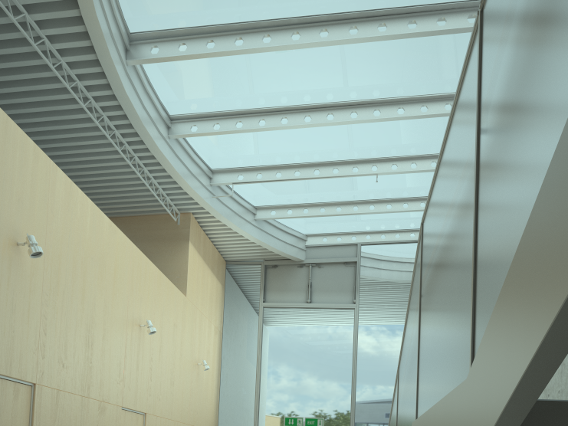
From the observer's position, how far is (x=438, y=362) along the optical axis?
7.68 ft

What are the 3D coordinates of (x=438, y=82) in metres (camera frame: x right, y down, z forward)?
(1.89, -1.51, 8.89)

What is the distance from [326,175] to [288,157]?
66cm

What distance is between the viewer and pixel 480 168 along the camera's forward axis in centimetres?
180

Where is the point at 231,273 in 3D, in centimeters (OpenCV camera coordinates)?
(-112, 123, 1408)

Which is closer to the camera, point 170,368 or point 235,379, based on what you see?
point 170,368

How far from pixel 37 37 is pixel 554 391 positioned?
597 cm

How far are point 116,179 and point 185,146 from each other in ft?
3.76

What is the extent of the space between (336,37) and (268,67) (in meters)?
1.10

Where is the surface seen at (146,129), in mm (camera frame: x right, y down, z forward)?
(-1656, -948, 8596)

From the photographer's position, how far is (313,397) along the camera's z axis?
12.9 metres

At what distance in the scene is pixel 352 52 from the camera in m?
8.27

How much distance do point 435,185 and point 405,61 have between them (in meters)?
5.84

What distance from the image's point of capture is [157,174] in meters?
9.93

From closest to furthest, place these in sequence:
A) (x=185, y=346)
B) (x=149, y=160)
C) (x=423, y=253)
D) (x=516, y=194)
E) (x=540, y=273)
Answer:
(x=540, y=273) < (x=516, y=194) < (x=423, y=253) < (x=149, y=160) < (x=185, y=346)

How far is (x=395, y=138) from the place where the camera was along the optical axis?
10209 millimetres

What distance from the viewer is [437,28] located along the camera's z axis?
7.58 meters

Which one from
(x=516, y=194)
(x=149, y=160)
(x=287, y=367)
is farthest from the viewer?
(x=287, y=367)

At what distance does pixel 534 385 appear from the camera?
3.56ft

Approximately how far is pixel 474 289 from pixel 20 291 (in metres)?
4.76

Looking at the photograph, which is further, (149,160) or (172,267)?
(172,267)

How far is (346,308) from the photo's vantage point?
44.4ft

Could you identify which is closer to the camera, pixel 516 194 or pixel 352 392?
pixel 516 194
